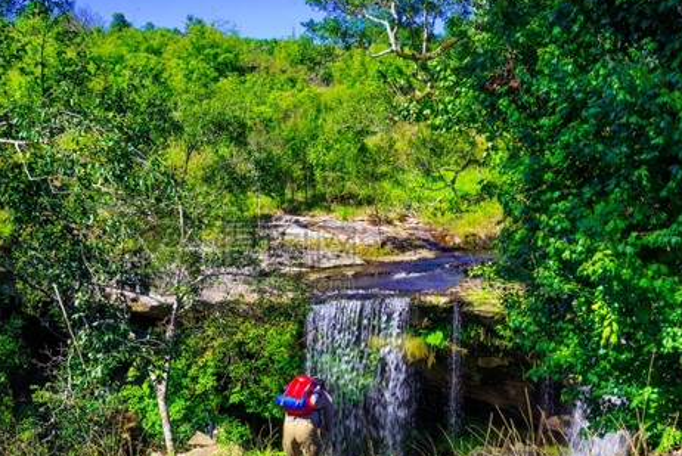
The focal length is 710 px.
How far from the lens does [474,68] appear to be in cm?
911

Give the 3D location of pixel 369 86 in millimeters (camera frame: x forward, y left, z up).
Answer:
(33462, -1209, 6508)

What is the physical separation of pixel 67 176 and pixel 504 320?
10.3m

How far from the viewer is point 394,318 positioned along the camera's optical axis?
14.9m

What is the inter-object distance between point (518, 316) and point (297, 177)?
21892 mm

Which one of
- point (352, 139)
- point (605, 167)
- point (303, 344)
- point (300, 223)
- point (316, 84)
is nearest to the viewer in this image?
point (605, 167)

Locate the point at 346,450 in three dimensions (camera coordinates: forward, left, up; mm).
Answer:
(14818, -84, -4694)

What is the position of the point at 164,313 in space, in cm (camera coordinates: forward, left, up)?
(1454, 374, -181)

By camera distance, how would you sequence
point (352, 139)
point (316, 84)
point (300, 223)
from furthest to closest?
point (316, 84) > point (352, 139) > point (300, 223)

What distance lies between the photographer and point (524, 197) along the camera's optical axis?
8.78m

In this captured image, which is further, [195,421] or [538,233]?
[195,421]

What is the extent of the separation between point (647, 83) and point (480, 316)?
8.81 m

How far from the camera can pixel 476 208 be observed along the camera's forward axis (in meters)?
25.9

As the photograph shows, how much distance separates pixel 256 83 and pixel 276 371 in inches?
1193

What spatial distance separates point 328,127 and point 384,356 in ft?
56.9

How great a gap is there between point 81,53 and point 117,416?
20.4 feet

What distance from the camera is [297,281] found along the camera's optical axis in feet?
46.5

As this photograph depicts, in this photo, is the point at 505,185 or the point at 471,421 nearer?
the point at 505,185

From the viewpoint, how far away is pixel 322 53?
25.1m

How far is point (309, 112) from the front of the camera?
34281 millimetres

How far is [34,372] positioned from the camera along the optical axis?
1497 cm

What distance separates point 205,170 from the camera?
68.6ft

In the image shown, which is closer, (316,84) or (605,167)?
(605,167)
